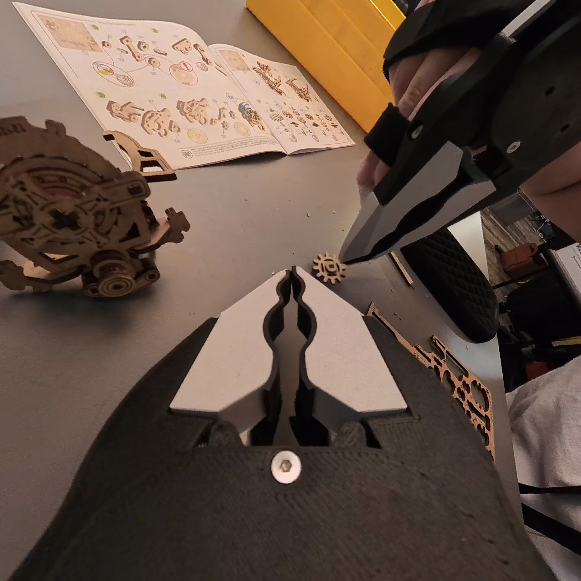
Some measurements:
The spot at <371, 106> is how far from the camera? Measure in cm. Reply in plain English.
The spot at <371, 106> lies at roughly 37.3 cm from the camera.
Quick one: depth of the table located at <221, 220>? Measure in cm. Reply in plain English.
The estimated depth of the table located at <221, 220> from the camera is 18.3 cm.
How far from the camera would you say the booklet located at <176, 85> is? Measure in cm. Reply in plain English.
The booklet located at <176, 85> has a depth from the camera of 20.9 cm.
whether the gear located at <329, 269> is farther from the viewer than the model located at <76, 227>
yes
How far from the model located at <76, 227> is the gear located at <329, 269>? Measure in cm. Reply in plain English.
Between the gear located at <329, 269> and the model located at <76, 227>, the distance is 16.7 cm.
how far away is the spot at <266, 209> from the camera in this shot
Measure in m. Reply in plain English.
The camera sees the spot at <266, 209> at a depth of 0.212 m.
